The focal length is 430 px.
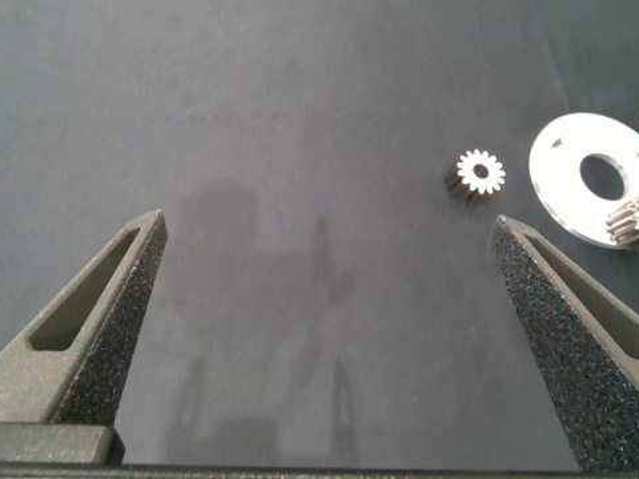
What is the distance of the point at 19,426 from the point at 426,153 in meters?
0.388

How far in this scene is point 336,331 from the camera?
33.1 cm

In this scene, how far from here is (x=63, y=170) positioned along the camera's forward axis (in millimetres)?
336

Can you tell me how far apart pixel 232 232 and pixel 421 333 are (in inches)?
6.65

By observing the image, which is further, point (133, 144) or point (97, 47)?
point (97, 47)

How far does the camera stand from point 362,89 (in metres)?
0.418

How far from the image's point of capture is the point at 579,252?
0.395 m

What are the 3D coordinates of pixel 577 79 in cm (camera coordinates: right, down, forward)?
(27.2, -17.0, 47.1)

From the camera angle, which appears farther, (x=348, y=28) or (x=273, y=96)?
(x=348, y=28)

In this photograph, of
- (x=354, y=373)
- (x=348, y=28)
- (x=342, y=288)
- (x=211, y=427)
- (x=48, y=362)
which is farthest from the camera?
(x=348, y=28)

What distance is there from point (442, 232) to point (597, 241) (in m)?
0.141

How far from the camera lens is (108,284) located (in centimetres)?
8.8

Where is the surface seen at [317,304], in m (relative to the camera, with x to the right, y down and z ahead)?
(-0.002, 0.050, 0.336)

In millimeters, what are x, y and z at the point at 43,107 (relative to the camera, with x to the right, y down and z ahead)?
(-237, -114, 353)

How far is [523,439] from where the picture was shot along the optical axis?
328 mm

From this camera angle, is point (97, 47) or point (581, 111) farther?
point (581, 111)

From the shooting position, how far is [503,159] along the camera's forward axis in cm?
41.7

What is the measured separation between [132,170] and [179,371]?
0.548 ft

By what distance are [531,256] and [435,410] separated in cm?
25.3

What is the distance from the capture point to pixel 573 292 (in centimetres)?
10.0

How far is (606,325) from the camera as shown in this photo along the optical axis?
93 millimetres

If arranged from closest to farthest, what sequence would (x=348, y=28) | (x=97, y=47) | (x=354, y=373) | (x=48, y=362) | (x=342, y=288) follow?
(x=48, y=362) < (x=354, y=373) < (x=342, y=288) < (x=97, y=47) < (x=348, y=28)

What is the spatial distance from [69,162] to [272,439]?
0.880 ft
